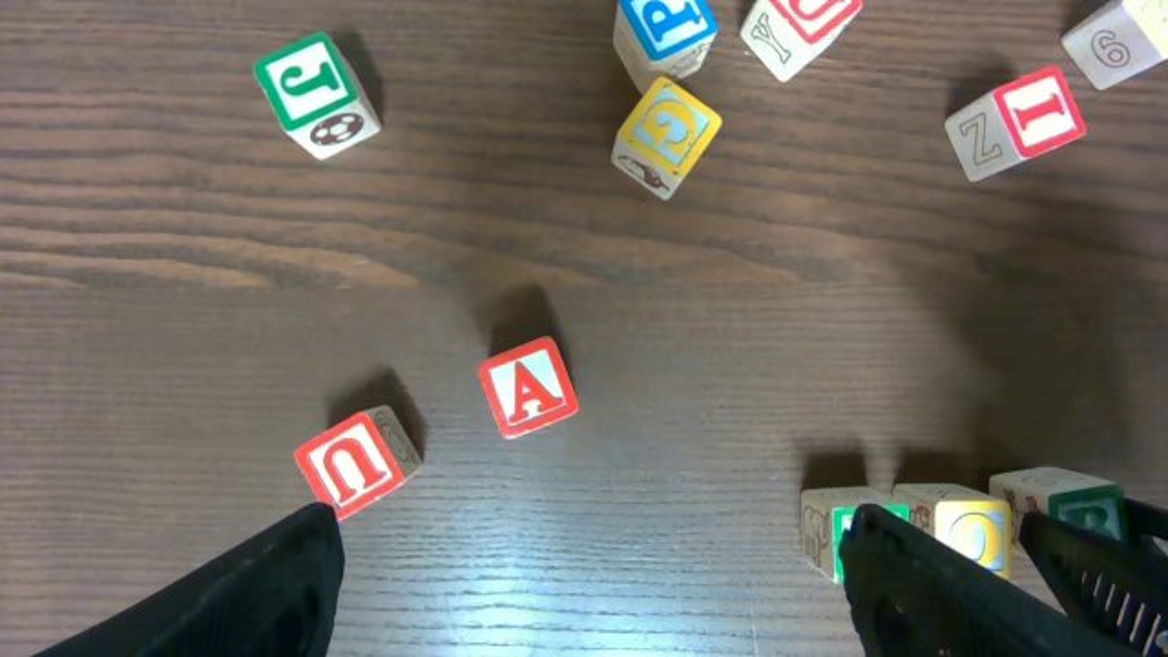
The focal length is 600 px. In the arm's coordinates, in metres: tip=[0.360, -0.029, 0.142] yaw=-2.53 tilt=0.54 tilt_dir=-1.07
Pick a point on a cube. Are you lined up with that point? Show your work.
Cube: at (530, 387)
Where the gripper would land: (561, 439)
Error right in the image ≈ -0.012 m
Error up in the image ≈ 0.021 m
Image right, in the arm's axes = (cos(yaw), sin(yaw)) = (cos(-2.53), sin(-2.53)) = (-0.819, -0.574)
Image up, in the arm's axes = (-sin(yaw), cos(yaw)) = (0.574, -0.819)
Move = error right × image right + error up × image up = -0.012 × (-0.819, -0.574) + 0.021 × (0.574, -0.819) = (0.022, -0.010) m
Target = tip + move = (0.360, -0.029) + (0.022, -0.010) = (0.382, -0.039) m
Distance to move = √(0.022² + (-0.010)²) = 0.024 m
Lined up (within 0.02 m)? 0.024 ≥ 0.02, so no
